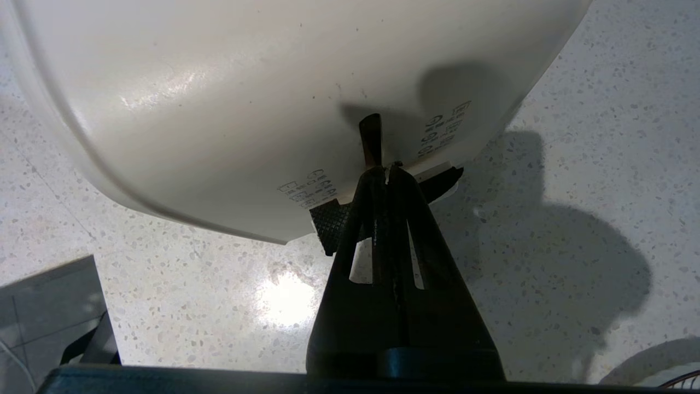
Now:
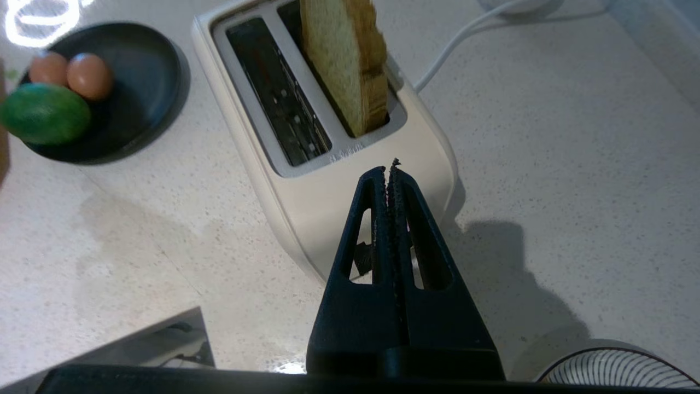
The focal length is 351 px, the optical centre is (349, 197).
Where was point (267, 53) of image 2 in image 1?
out of view
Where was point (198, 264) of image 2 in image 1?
[88, 190]
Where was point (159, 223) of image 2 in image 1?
[24, 123]
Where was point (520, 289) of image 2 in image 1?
[600, 254]
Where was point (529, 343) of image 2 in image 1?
[602, 338]
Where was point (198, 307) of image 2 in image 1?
[89, 257]
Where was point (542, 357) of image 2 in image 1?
[621, 359]
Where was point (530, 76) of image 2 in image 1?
out of view
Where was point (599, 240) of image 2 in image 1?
out of view
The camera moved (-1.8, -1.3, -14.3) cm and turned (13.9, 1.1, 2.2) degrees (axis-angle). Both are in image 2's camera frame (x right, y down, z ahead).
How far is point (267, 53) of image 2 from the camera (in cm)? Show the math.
Match in image 1: out of view, so can't triangulate
Estimated depth ≈ 25.2 cm
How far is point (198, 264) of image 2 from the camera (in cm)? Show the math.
Match in image 1: (88, 190)
Lens distortion: small
Without the rotation = (88, 190) rotated by (-13.9, -1.1, -2.2) degrees = (71, 288)
Disparity in x = 71 - 198 = -127 px
Pixels from centre = 71 - 349 = -278 px
Depth = (focal length * move right - pixels from centre * move ahead) / disparity = (351 * (-1.8) - (-278) * (-14.3)) / (-127) = (-631.8 - 3975.4) / (-127) = -4607.2 / (-127) = 36.3 cm
